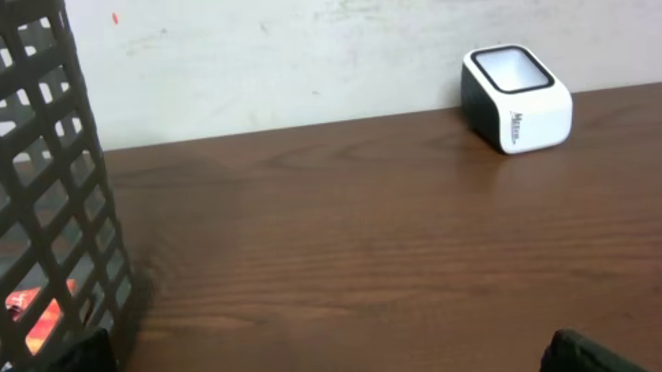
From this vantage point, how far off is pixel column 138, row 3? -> About 0.522 metres from the camera.
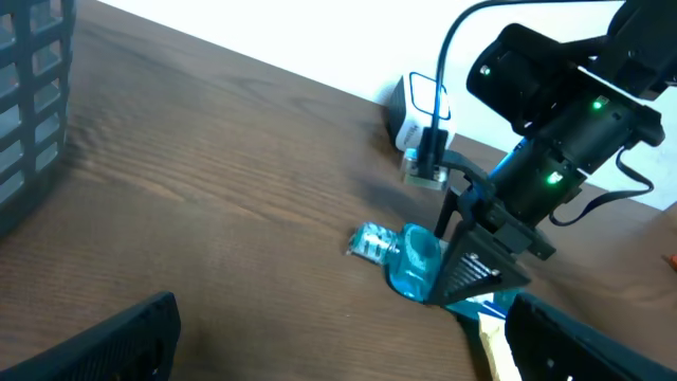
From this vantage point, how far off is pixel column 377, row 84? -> About 0.607 metres from the camera.
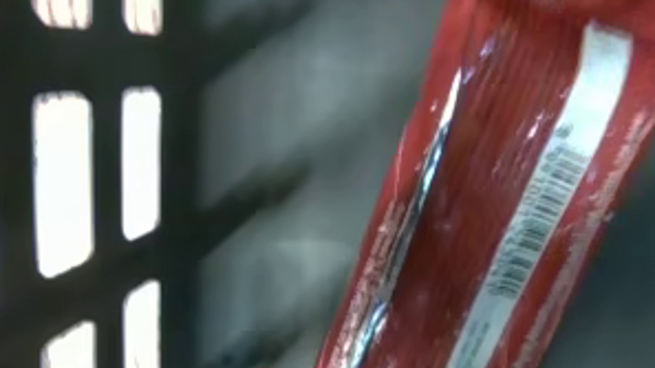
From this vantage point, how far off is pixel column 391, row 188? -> About 0.149 metres from the camera.
